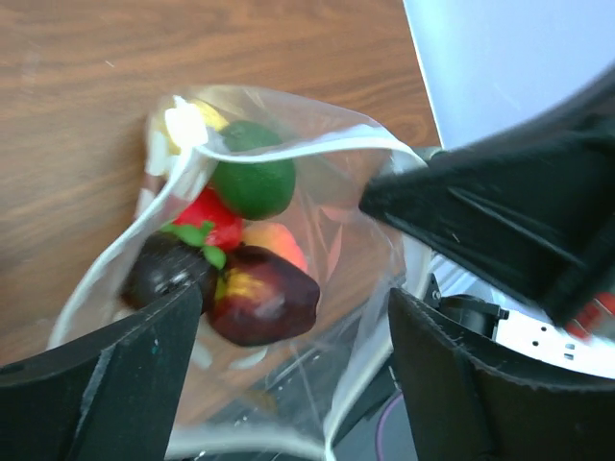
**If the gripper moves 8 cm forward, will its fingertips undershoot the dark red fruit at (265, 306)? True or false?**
False.

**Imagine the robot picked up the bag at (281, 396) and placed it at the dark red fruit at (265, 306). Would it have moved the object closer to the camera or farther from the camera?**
Closer.

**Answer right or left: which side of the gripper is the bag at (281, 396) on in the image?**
Left.

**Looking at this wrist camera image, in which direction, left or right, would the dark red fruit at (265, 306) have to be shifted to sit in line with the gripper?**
Right.

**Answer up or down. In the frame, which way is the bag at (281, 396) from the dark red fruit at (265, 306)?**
Down.

